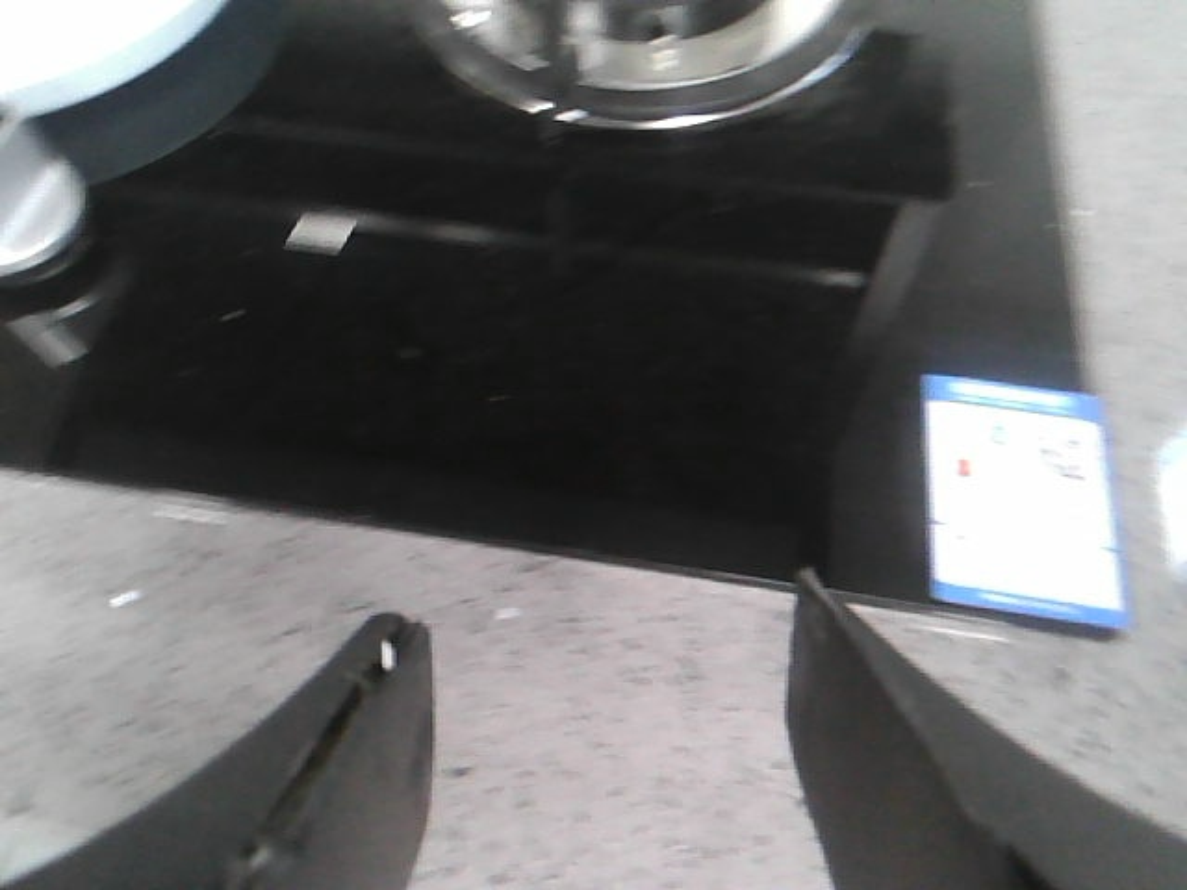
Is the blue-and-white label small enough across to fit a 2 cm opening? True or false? false
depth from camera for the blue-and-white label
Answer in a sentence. The camera is 24.4 cm from the blue-and-white label.
